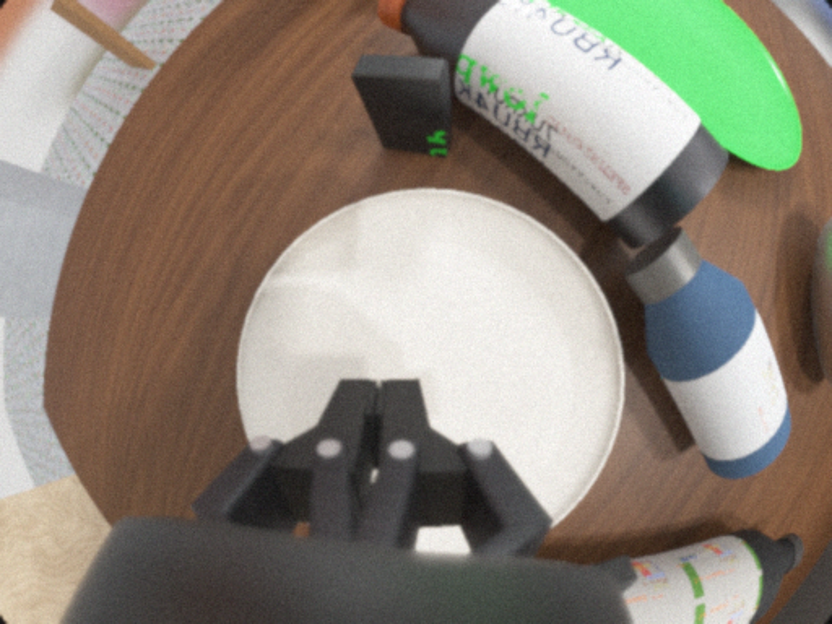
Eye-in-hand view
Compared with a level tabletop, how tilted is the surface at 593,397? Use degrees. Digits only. 21
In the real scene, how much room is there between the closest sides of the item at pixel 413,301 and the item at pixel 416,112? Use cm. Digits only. 2
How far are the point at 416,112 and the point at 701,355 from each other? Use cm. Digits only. 13
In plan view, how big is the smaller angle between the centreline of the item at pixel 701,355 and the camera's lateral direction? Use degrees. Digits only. 50
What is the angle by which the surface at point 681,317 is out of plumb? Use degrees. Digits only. 35
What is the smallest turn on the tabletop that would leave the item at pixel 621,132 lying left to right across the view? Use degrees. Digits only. 45
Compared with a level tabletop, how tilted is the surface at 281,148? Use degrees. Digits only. 0
